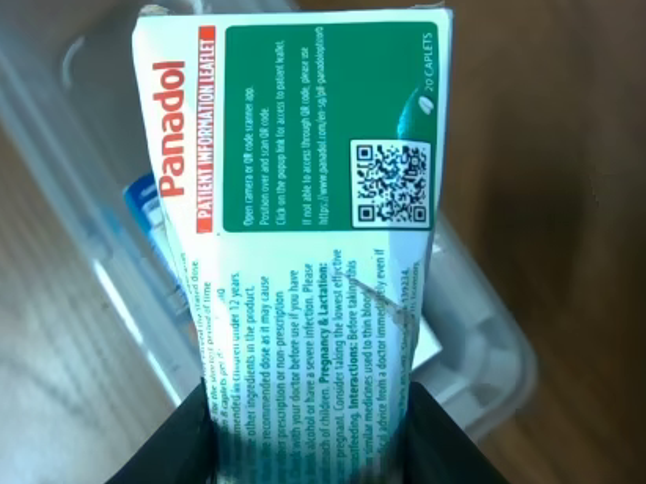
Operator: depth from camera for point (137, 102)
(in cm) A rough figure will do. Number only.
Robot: 31
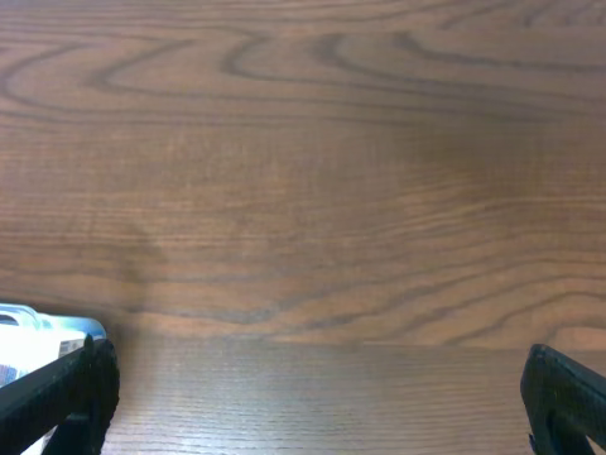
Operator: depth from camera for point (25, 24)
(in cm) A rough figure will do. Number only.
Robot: 44
